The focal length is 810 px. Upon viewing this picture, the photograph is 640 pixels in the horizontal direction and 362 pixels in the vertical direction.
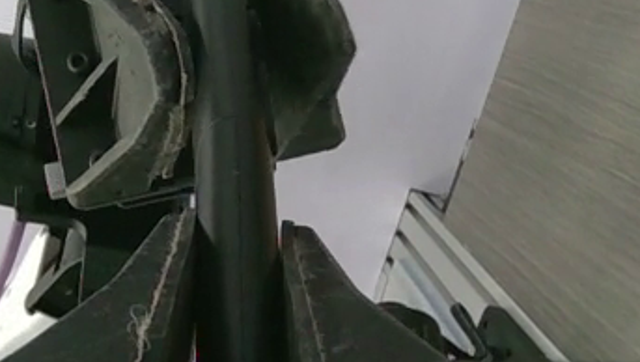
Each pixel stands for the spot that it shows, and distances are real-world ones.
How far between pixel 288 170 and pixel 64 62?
0.56 meters

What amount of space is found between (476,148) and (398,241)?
0.15 m

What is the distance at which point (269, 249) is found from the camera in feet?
0.41

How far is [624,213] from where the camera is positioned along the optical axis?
19.84 inches

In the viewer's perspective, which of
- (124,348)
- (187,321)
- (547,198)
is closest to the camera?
(124,348)

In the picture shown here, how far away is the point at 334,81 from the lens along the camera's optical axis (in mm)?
170

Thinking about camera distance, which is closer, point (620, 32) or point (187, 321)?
point (187, 321)

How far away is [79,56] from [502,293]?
0.46 m

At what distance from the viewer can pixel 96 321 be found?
0.302 ft

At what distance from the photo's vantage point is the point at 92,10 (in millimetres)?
199

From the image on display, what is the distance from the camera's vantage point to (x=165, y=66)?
15.6cm

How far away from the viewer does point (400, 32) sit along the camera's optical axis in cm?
73.8

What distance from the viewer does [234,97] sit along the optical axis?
14.5 centimetres

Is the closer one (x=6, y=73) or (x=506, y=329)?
(x=6, y=73)

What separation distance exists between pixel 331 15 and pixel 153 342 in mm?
92

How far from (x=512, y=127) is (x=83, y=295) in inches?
16.47

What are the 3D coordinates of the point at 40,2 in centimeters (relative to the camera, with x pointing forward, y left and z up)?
(21.5, 7.7, 4.9)

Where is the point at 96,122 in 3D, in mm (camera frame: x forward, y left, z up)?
(206, 59, 15)

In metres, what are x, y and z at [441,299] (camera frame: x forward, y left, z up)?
(0.700, -0.101, -0.100)

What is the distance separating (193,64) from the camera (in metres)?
0.15

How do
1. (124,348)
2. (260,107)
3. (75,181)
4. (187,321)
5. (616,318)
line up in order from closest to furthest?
1. (124,348)
2. (187,321)
3. (260,107)
4. (75,181)
5. (616,318)

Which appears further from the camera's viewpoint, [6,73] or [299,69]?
[6,73]

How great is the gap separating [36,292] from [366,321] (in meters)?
0.30
